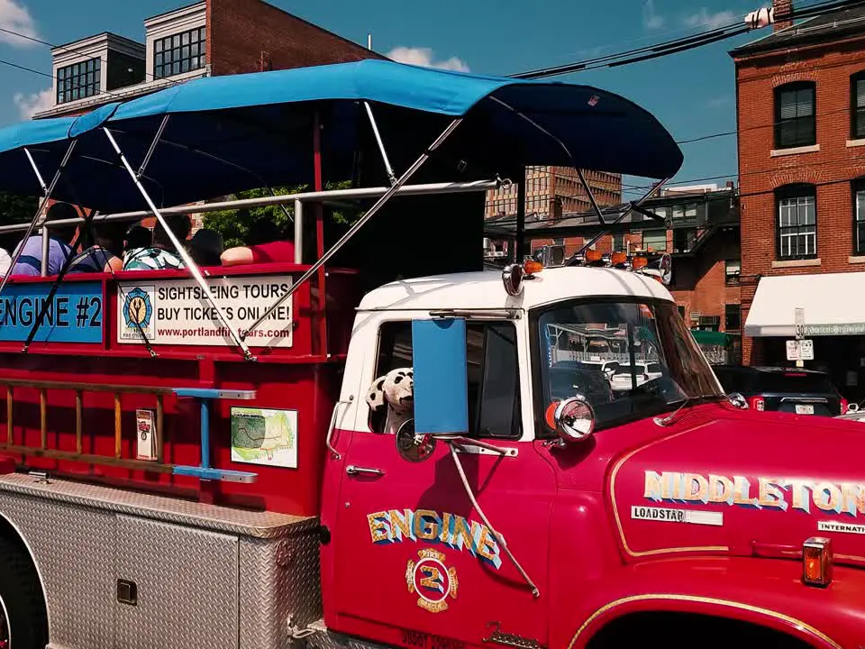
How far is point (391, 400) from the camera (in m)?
4.078
